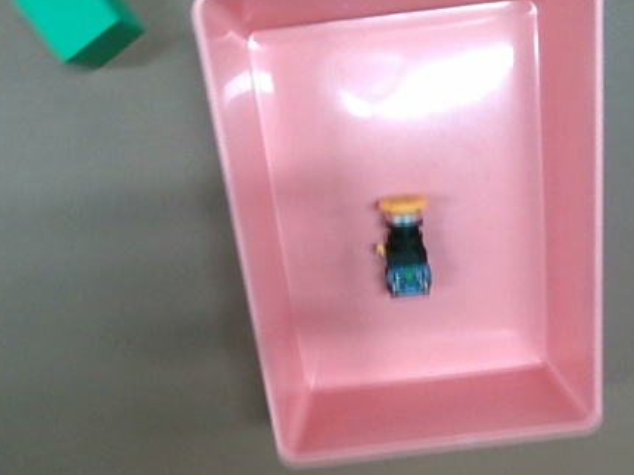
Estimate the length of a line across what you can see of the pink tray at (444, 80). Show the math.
Physical size ≈ 23.9 cm
Edge pixels: (235, 228), (601, 186)
Size in pixels = √((601 - 235)² + (228 - 186)²) = 368 px
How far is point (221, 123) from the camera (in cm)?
35.6
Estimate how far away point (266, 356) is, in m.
0.405
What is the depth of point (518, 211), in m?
0.468
